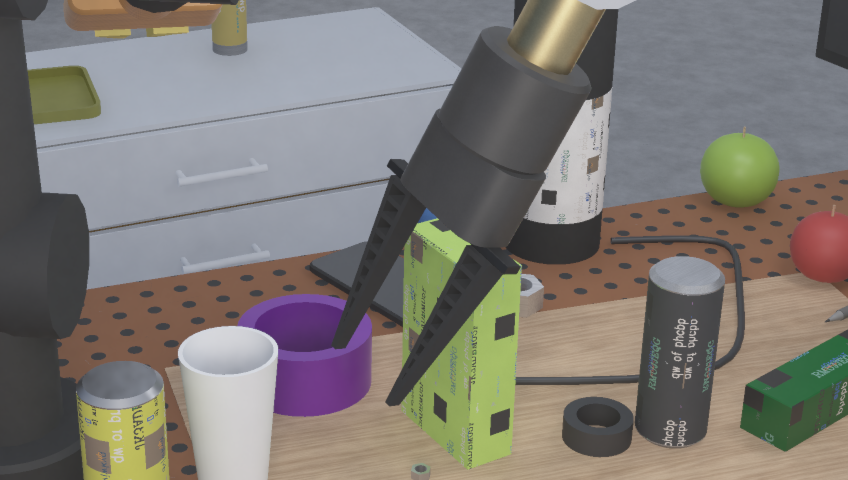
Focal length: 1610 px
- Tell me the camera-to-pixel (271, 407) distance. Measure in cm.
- ~107.6 cm
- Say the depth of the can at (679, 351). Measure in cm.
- ~112.9 cm
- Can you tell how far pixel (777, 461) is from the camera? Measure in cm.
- ~115.9 cm
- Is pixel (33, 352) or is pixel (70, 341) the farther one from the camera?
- pixel (70, 341)
